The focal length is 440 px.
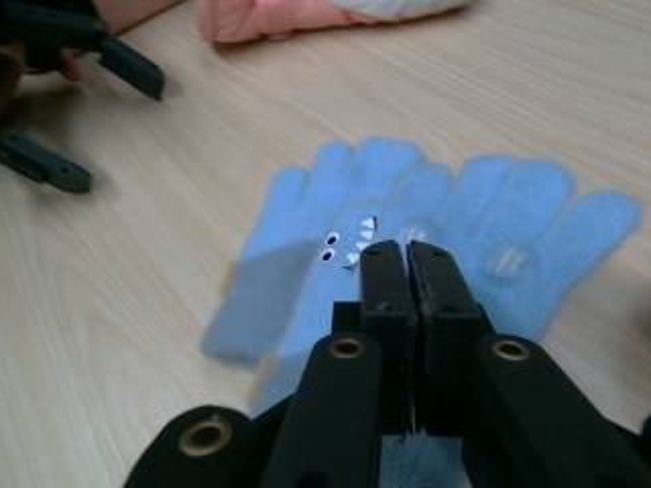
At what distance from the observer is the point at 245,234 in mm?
223

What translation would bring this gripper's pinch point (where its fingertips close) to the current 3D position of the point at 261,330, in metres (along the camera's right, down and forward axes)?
(-0.043, 0.029, 0.075)

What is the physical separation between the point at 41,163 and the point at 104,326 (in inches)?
3.82

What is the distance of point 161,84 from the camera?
28.8 cm

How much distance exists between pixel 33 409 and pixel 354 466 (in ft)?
0.651

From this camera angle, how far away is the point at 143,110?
0.300 meters

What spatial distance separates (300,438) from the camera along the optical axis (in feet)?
0.176

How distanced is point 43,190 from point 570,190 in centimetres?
29.3

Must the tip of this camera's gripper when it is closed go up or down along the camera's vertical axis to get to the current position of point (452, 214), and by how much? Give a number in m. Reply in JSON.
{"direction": "up", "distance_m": 0.020}

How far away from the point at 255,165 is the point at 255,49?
114 millimetres

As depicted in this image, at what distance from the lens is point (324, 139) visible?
0.819 ft

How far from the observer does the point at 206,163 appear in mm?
258

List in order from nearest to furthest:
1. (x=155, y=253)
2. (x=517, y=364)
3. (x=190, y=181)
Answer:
(x=517, y=364) < (x=155, y=253) < (x=190, y=181)

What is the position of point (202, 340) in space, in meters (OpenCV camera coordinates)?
(-0.053, 0.042, 0.196)

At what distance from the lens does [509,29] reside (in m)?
0.273

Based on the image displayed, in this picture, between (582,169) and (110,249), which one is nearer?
(582,169)

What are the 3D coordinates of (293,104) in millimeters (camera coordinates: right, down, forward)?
(-19, -85, 271)

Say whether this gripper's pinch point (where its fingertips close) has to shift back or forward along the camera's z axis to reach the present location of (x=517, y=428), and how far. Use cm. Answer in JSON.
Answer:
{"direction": "back", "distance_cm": 5.8}

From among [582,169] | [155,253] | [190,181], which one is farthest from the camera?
[190,181]

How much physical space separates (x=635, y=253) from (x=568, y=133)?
74 mm

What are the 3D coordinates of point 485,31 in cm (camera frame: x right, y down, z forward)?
(10.3, -13.6, 27.5)

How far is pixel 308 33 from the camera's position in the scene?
12.29 inches

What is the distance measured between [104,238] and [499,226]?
0.200 metres

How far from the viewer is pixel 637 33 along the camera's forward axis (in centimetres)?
24.8

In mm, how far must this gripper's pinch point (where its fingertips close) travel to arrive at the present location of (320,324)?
64

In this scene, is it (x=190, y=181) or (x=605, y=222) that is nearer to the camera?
(x=605, y=222)
